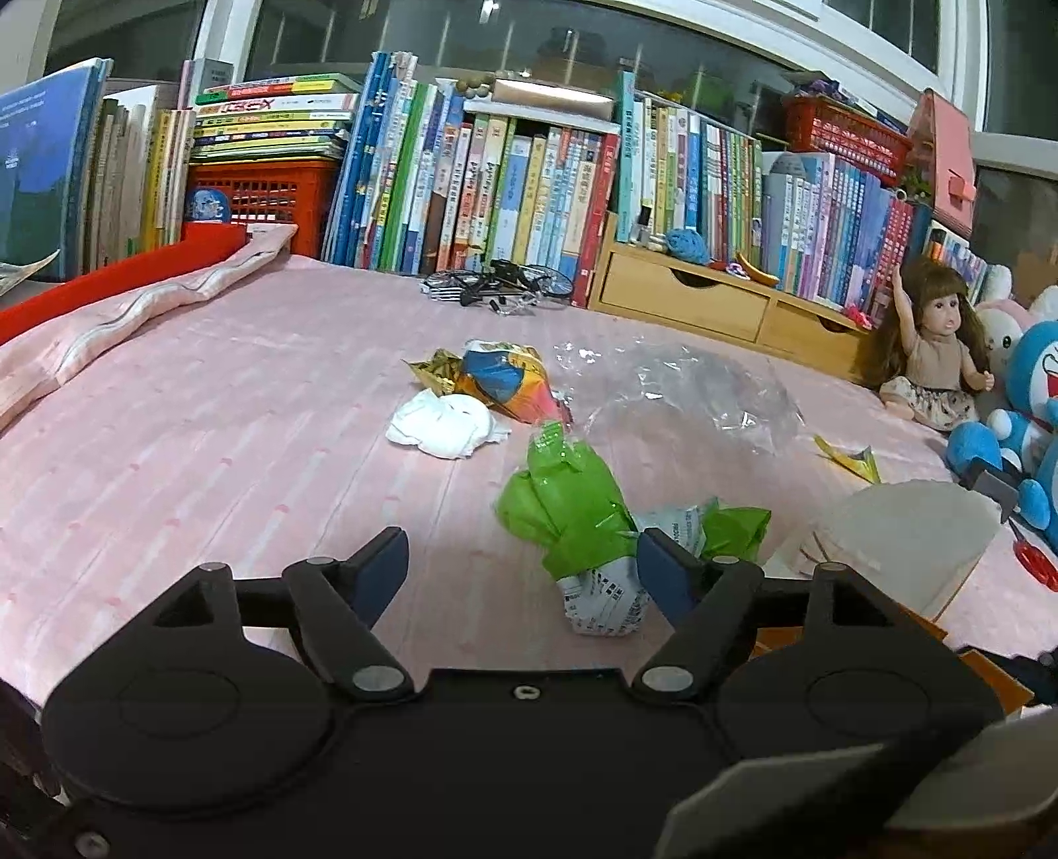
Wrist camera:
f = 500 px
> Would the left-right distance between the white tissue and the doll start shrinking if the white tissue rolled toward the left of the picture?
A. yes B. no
B. no
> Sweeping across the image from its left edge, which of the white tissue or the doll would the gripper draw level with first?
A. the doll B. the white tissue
B. the white tissue
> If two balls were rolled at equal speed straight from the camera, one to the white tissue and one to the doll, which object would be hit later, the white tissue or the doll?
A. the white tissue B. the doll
B. the doll
